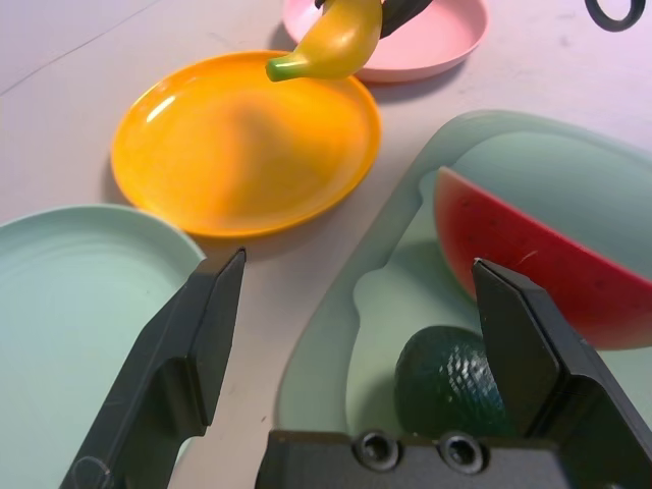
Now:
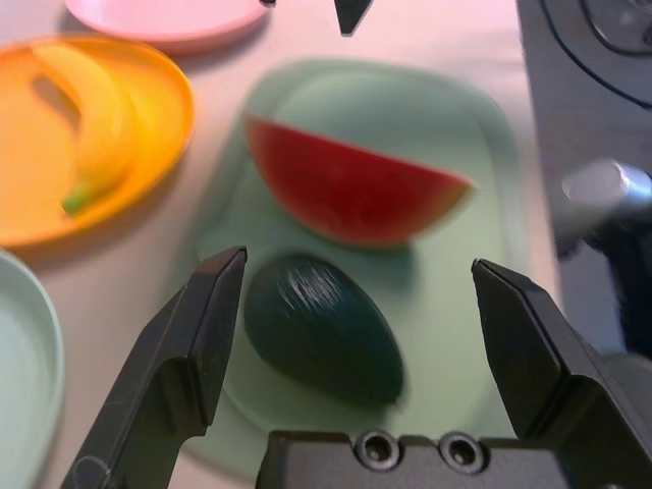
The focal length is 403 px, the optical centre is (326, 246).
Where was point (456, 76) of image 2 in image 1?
out of view
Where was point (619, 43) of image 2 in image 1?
out of view
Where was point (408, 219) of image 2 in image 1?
[601, 329]
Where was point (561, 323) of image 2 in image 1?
on the gripper
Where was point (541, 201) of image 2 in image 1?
out of view
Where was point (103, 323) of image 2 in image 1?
[249, 330]
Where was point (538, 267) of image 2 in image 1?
out of view
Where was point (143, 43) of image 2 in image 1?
hidden
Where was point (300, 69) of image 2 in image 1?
[489, 121]
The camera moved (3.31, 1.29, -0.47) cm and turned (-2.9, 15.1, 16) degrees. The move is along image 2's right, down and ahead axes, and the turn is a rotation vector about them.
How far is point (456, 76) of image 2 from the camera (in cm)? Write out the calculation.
In image 1: out of view, so can't triangulate
Depth by eye: about 33.8 cm
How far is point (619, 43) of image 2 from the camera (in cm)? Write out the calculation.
In image 1: out of view, so can't triangulate
Depth by eye: about 149.3 cm
